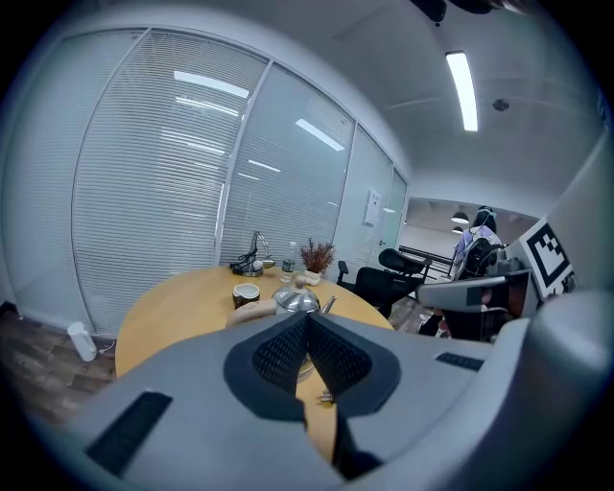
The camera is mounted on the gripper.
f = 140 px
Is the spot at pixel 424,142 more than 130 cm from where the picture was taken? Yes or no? Yes.
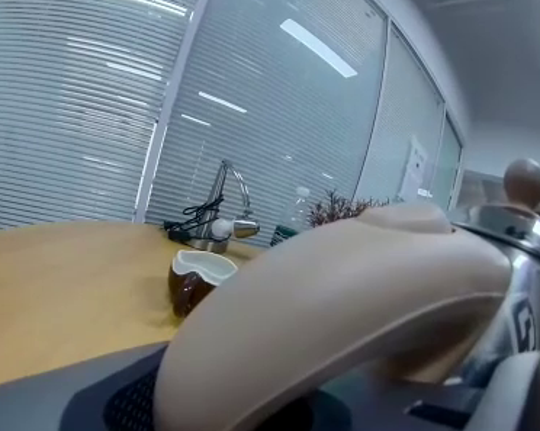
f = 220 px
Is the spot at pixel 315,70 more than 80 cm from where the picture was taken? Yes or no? Yes.
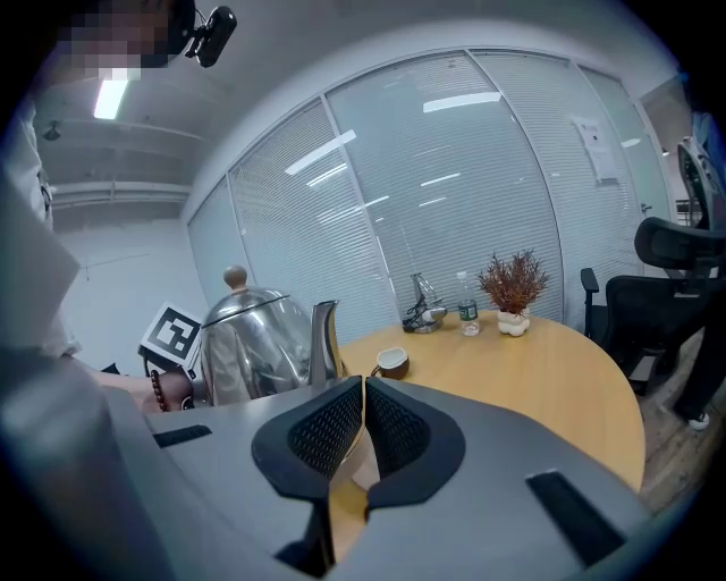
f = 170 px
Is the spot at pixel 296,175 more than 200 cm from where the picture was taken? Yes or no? No.
